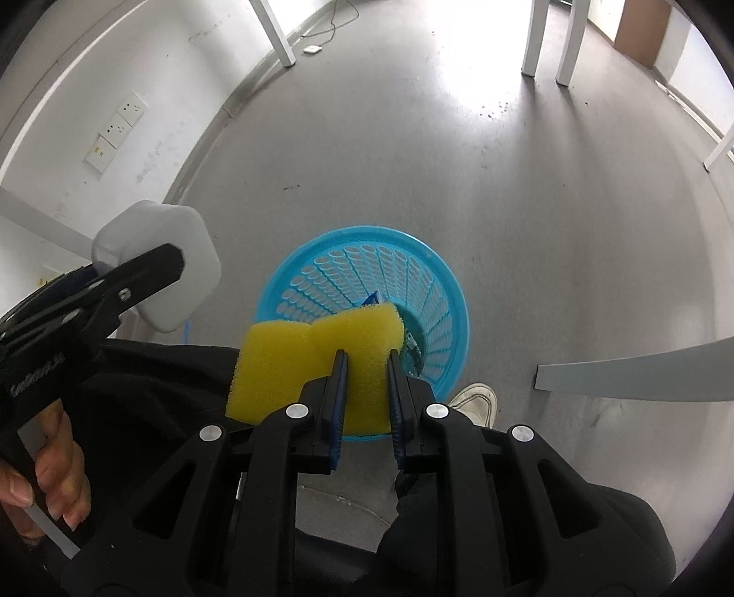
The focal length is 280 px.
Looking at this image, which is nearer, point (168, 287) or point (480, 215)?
point (168, 287)

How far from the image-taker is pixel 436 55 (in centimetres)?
79.3

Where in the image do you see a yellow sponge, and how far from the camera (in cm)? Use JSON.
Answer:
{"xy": [317, 363], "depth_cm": 12.1}

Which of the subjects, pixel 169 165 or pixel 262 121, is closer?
pixel 169 165

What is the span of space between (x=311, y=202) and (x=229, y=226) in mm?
253

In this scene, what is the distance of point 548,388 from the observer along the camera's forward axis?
1.352 ft

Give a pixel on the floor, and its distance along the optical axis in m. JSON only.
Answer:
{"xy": [528, 193], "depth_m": 0.582}

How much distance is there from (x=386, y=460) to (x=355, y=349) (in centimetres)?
49.0

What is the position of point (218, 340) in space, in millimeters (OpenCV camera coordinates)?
(-367, 124, 623)

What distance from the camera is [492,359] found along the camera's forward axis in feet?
1.652

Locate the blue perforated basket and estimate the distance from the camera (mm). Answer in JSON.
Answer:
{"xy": [431, 271], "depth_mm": 339}

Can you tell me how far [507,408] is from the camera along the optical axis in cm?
46.9

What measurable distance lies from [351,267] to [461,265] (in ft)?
0.858

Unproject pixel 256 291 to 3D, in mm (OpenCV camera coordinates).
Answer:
(-261, 5, 639)

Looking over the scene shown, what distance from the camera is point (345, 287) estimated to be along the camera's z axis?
482mm

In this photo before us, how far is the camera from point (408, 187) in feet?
2.102

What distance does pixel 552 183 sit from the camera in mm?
577

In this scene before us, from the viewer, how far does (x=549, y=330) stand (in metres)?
0.493

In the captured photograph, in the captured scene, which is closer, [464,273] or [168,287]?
[168,287]

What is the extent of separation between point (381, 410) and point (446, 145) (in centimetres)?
73.4
